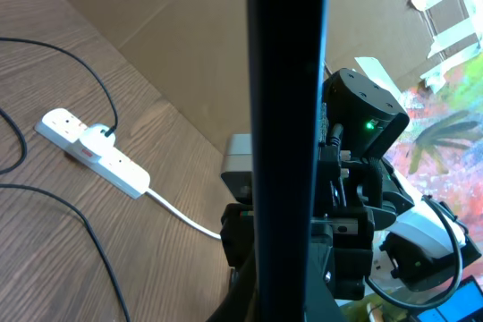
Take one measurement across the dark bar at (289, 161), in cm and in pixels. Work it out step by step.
Actual span ≈ 1.1 cm
Edge pixels: (253, 161), (315, 161)
Span in the image = 315 − 253 = 62 px
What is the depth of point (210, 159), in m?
0.897
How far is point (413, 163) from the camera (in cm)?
106.8
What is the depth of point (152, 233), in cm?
56.2
